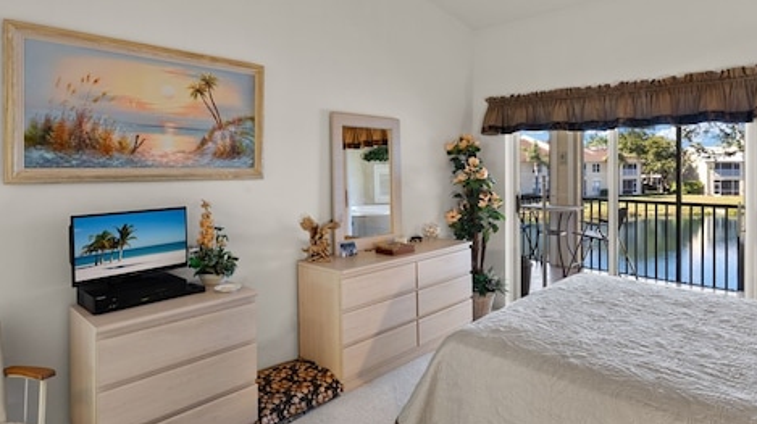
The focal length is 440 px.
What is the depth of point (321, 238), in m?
3.17
